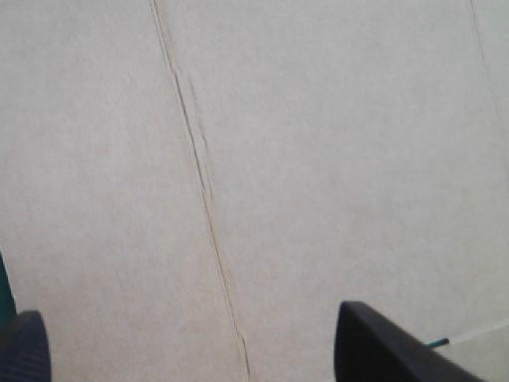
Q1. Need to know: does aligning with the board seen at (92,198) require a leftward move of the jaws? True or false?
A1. True.

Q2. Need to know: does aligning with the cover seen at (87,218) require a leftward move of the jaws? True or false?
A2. True.

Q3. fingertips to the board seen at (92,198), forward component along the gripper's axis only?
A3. About 12.9 centimeters.

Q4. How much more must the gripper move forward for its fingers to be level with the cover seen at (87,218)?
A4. About 12.5 centimeters.

